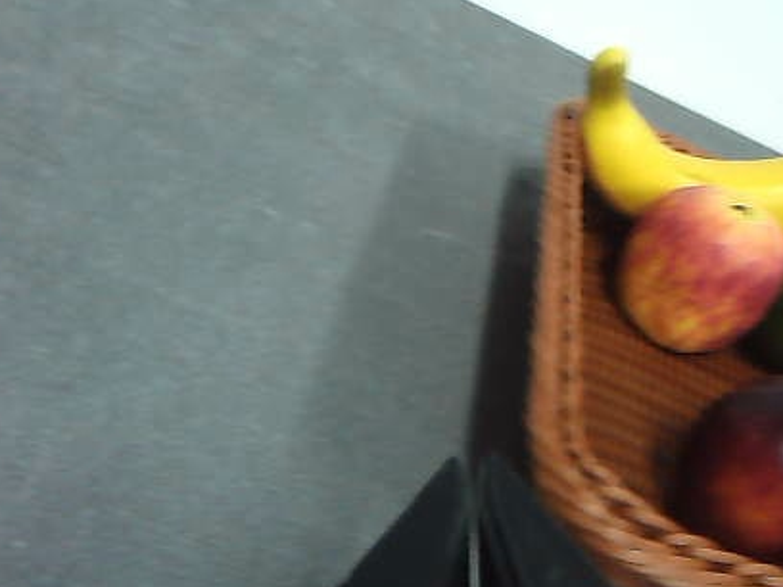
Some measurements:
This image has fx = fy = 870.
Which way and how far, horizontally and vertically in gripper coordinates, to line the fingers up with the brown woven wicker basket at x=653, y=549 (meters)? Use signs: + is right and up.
(0.044, -0.072)

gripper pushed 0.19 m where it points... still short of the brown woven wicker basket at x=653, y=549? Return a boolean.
false

